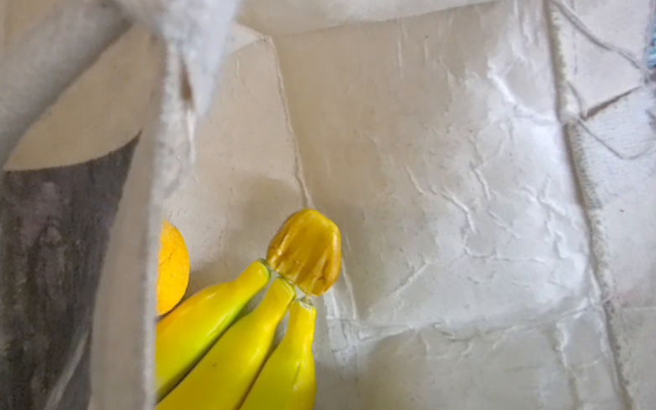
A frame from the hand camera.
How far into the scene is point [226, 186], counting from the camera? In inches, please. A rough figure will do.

14 inches

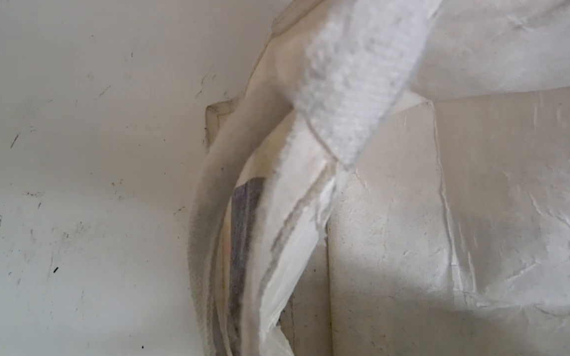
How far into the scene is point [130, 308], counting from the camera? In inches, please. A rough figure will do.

10 inches

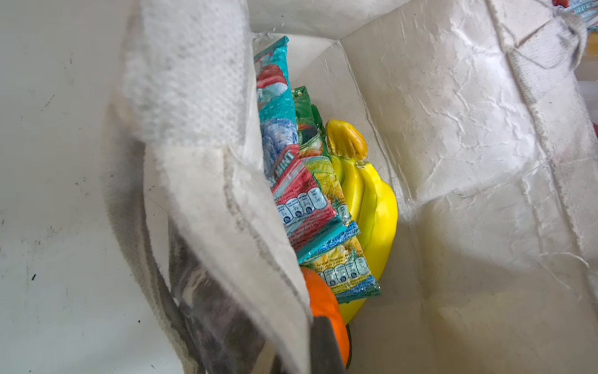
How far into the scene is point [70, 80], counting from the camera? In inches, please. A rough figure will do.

12 inches

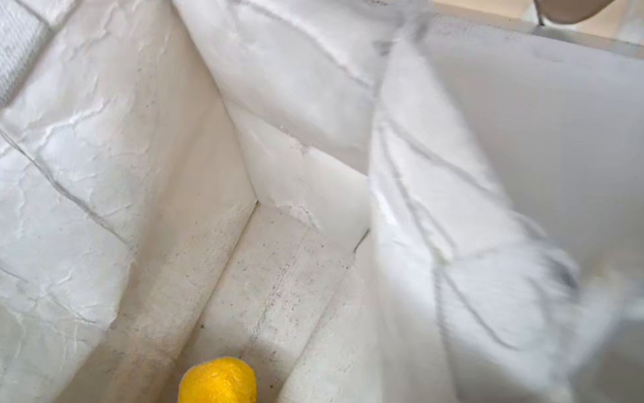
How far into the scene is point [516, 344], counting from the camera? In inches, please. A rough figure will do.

5 inches

